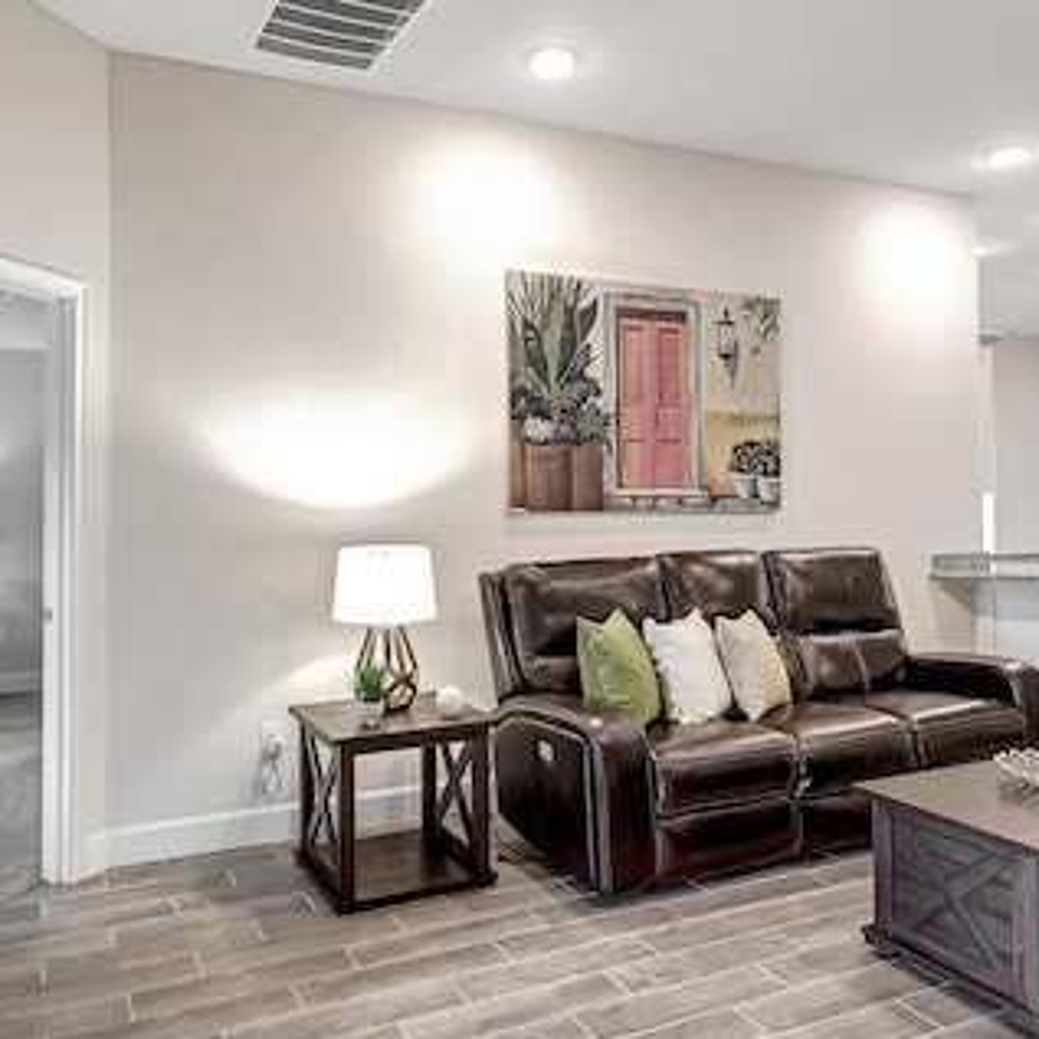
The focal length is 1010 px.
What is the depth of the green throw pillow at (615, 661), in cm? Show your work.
Opposite edges: (618, 609), (639, 725)
Physical size: about 40.6 cm
Size in the image = sqrt((639 - 618)^2 + (725 - 609)^2) = 118 px
Depth = focal length * physical size / size in the image = 1010 * 40.6 / 118 = 347.5 cm
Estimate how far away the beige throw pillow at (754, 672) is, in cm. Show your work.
Opposite edges: (724, 616), (758, 721)
Physical size: about 41.0 cm
Size in the image = sqrt((758 - 724)^2 + (721 - 616)^2) = 110 px
Depth = focal length * physical size / size in the image = 1010 * 41.0 / 110 = 376.5 cm
